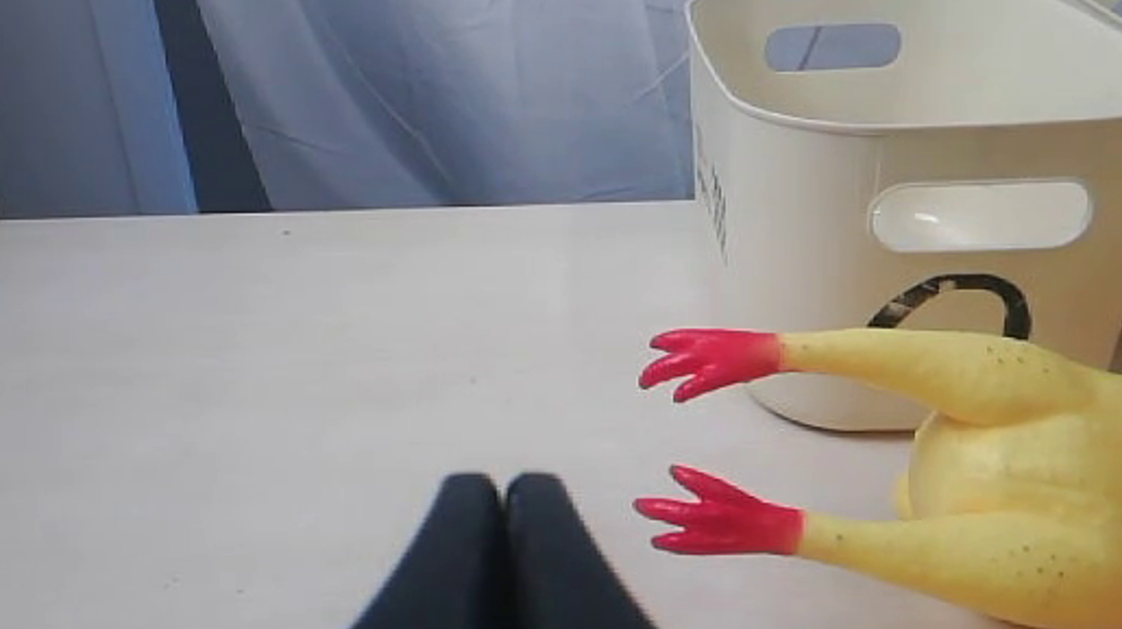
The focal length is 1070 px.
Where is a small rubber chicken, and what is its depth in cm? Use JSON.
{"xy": [1046, 490], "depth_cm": 31.6}
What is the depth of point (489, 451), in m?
0.474
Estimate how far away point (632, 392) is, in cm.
50.8
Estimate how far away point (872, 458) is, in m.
0.454
